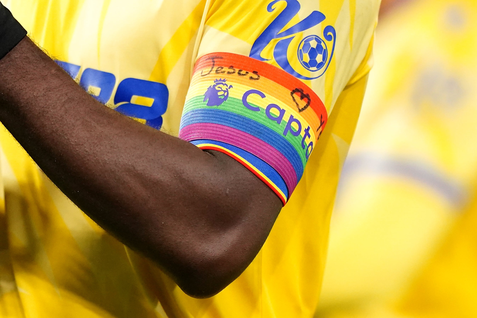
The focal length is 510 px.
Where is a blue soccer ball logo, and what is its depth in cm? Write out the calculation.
Pixel: (313, 53)
Edge pixels: (310, 35), (315, 71)
Size in the image = sqrt((315 - 310)**2 + (71 - 35)**2) = 36 px
Real size ~ 3.4 cm
Distance = focal length * real size / size in the image = 510 * 3.4 / 36 = 48.2 cm
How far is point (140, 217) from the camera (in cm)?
42.1
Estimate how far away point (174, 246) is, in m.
0.430
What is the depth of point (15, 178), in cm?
57.7
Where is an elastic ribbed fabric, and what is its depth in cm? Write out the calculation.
Pixel: (253, 118)
Edge pixels: (193, 75), (309, 156)
Size in the image = sqrt((309 - 193)**2 + (156 - 75)**2) = 141 px
Real size ~ 12.7 cm
Distance = focal length * real size / size in the image = 510 * 12.7 / 141 = 45.9 cm
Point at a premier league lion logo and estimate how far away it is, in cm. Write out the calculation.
Pixel: (217, 93)
Edge pixels: (207, 105), (226, 80)
Size in the image = sqrt((226 - 207)**2 + (105 - 80)**2) = 31 px
Real size ~ 2.9 cm
Distance = focal length * real size / size in the image = 510 * 2.9 / 31 = 47.7 cm
